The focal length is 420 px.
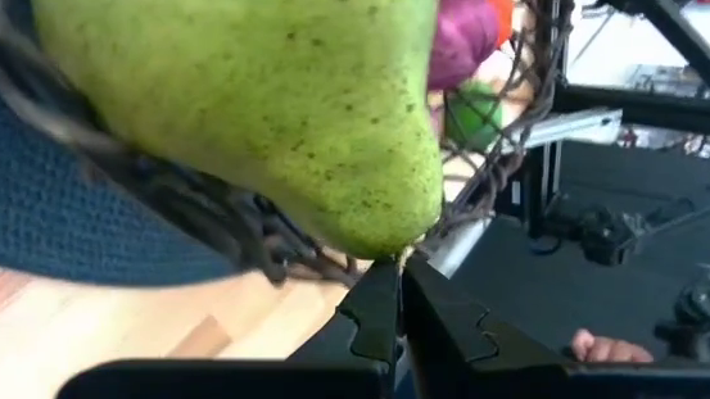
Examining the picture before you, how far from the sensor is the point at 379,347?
0.199 feet

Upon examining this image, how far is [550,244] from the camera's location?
73.2cm

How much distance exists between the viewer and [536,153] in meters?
0.62

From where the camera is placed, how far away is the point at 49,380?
7.31 inches

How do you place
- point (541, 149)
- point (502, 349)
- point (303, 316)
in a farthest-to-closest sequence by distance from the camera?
point (541, 149)
point (303, 316)
point (502, 349)

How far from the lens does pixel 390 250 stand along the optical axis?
103 mm

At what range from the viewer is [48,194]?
0.16 metres

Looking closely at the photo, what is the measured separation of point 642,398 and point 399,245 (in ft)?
0.23

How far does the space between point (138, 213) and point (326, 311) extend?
0.18 m

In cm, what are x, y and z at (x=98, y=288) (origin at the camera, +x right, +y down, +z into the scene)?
(-11.8, 4.1, 19.2)

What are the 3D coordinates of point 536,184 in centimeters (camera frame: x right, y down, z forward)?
(29.3, -2.5, 66.0)

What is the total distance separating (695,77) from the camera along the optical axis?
44.2cm

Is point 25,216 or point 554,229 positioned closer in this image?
point 25,216

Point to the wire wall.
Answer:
[212,221]

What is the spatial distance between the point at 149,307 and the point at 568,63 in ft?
1.91

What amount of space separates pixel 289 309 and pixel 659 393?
283 millimetres

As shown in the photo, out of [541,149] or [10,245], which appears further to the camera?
[541,149]

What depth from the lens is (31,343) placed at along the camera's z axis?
0.579ft
